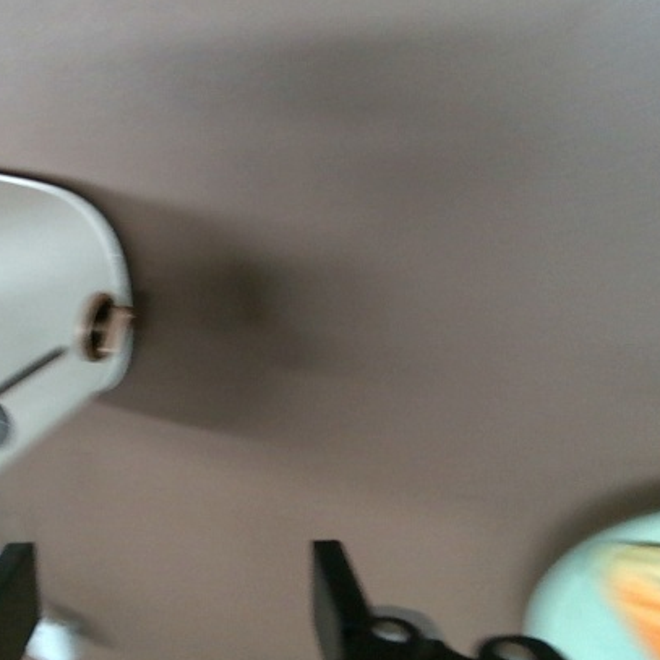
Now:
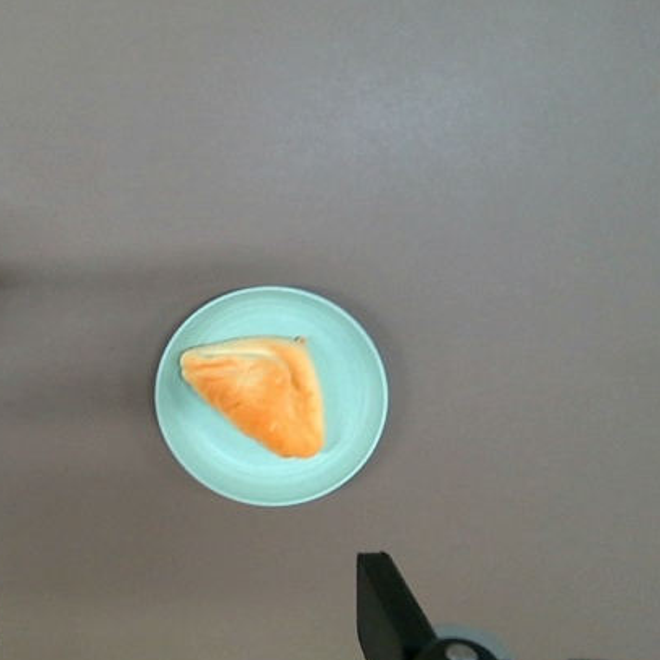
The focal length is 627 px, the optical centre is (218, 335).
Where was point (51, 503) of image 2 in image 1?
[322, 645]
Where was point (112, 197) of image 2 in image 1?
[539, 262]
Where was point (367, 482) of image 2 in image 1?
out of view
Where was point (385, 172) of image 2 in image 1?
out of view
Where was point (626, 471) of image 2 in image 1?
out of view
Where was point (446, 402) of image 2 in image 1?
out of view
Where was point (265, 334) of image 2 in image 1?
out of view
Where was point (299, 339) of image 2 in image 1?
out of view
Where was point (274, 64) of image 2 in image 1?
out of view
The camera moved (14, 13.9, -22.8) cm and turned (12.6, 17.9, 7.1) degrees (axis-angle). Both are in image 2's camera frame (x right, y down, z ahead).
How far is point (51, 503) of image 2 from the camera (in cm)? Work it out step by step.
Same point in image 1: (322, 645)
Lens distortion: small
Without the rotation = (322, 645) rotated by (-12.6, -17.9, -7.1) degrees = (177, 830)
Disparity in y = 830 − 503 = 327 px
Pixels from centre = 830 − 335 = 495 px
Depth = (focal length × move down − pixels from centre × move ahead) ÷ disparity = (627 × 13.9 − 495 × (-22.8)) ÷ 327 = (8715.3 − (-11286)) ÷ 327 = 20001.3 ÷ 327 = 61.2 cm
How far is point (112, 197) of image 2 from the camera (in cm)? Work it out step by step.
Same point in image 1: (539, 262)
Lens distortion: small
Without the rotation = (539, 262) rotated by (-12.6, -17.9, -7.1) degrees = (316, 378)
Disparity in x = 316 − 112 = 204 px
Pixels from centre = 316 − 218 = 98 px
Depth = (focal length × move right − pixels from centre × move ahead) ÷ disparity = (627 × 14 − 98 × (-22.8)) ÷ 204 = (8778 − (-2234.4)) ÷ 204 = 11012.4 ÷ 204 = 54.0 cm
